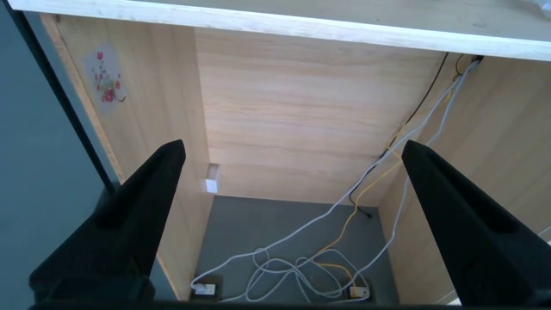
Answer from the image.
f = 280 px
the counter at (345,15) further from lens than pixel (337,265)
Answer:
Nope.
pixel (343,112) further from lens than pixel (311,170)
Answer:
Nope.
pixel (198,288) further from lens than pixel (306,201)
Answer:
Nope.
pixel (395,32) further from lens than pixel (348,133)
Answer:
Nope.
